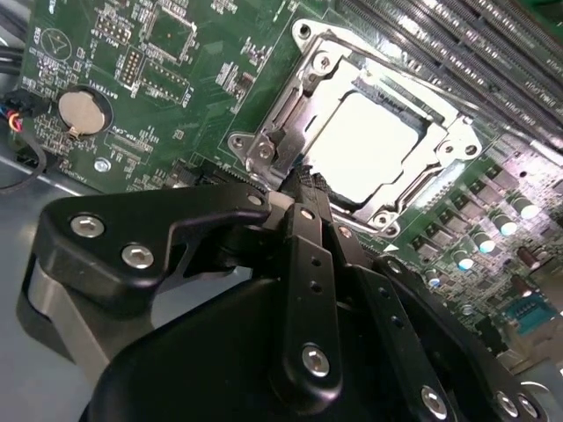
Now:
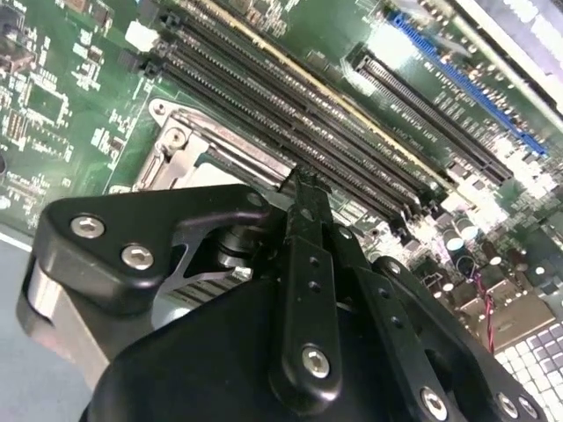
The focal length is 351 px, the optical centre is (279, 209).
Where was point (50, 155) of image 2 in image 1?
[165, 101]
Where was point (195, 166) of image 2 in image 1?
[340, 100]
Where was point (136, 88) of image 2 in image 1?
[279, 7]
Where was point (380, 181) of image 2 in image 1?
[545, 105]
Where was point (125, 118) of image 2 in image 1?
[259, 47]
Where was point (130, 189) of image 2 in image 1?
[254, 137]
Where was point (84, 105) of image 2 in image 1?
[214, 33]
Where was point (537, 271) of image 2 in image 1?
out of view
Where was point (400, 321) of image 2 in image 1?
on the gripper
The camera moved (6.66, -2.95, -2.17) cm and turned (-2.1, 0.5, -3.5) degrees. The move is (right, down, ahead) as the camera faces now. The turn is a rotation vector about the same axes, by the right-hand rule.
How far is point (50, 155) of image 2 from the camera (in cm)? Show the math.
In image 1: (165, 101)
Lens distortion: small
With the camera's turn undone = (165, 101) rotated by (2.1, -0.5, 3.5) degrees = (167, 79)
Disparity in x = 167 - 50 = 117 px
Pixels from centre = 167 - 279 = -112 px
Depth = (focal length × move right - pixels from centre × move ahead) / disparity = (351 × 6.66 - (-112) × (-2.17)) / 117 = (2337.66 - 243.04) / 117 = 2094.62 / 117 = 17.9 cm
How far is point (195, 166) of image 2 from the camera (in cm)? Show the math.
In image 1: (340, 100)
Lens distortion: small
With the camera's turn undone = (340, 100) rotated by (2.1, -0.5, 3.5) degrees = (345, 90)
Disparity in x = 345 - 195 = 150 px
Pixels from centre = 345 - 279 = 66 px
Depth = (focal length × move right - pixels from centre × move ahead) / disparity = (351 × 6.66 - 66 × (-2.17)) / 150 = (2337.66 - (-143.22)) / 150 = 2480.88 / 150 = 16.5 cm
